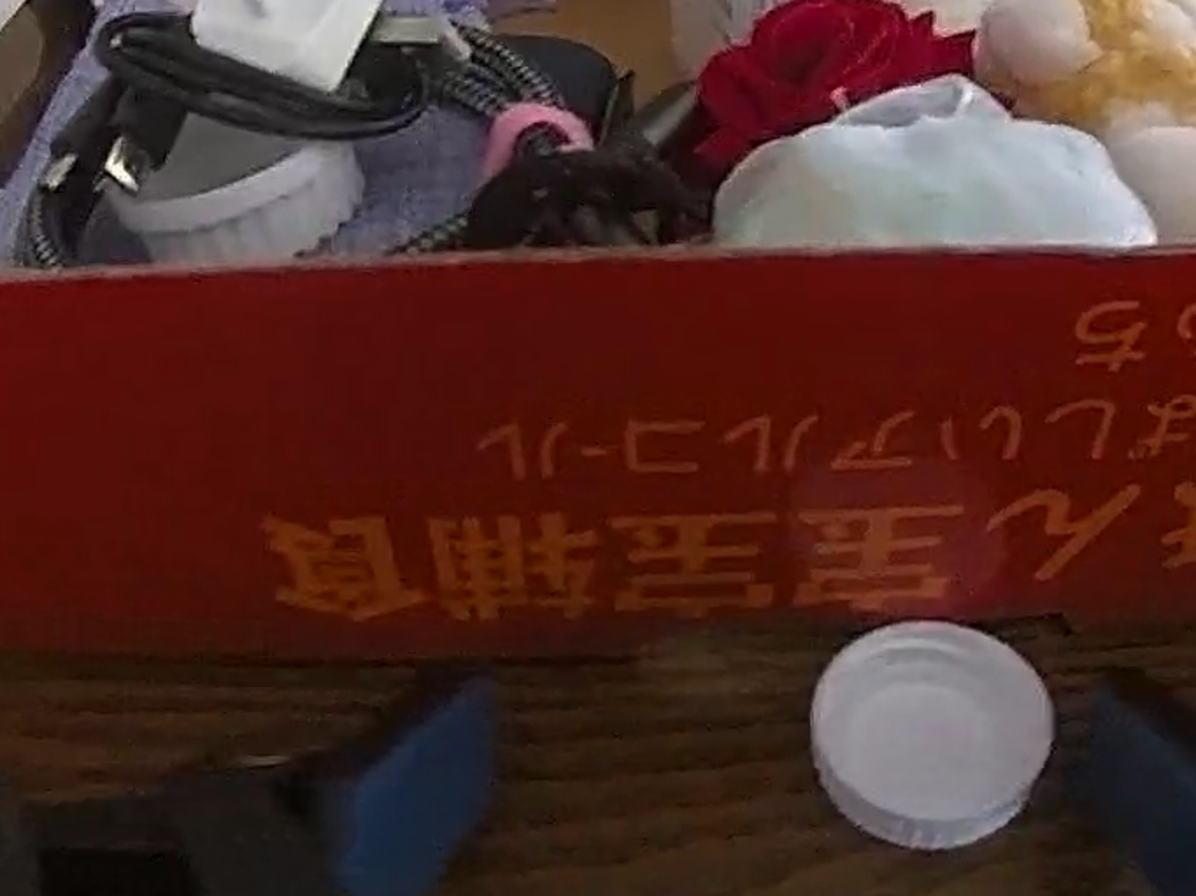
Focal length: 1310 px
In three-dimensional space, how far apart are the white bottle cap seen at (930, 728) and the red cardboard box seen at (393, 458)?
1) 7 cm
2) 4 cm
1) 7 cm

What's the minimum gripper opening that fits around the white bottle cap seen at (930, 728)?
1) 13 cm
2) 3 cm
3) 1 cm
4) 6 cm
2) 3 cm

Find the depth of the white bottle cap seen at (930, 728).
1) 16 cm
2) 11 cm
1) 16 cm

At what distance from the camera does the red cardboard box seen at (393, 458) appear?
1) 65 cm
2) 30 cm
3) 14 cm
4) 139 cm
3) 14 cm

